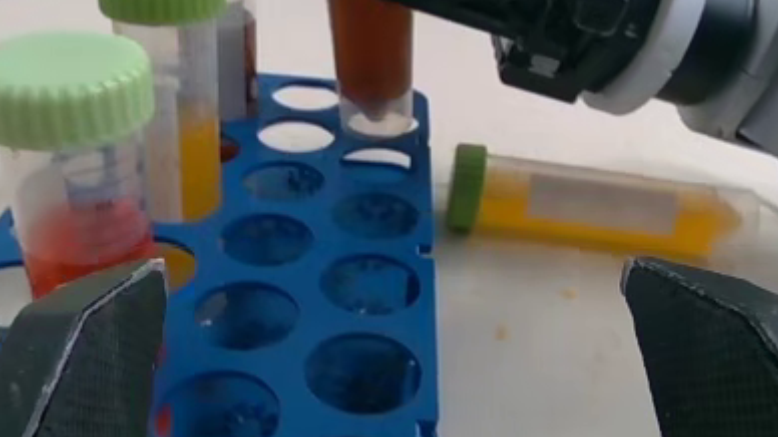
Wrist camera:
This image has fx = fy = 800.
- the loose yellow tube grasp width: 0.032 meters
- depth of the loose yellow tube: 0.304 meters
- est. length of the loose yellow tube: 0.109 meters
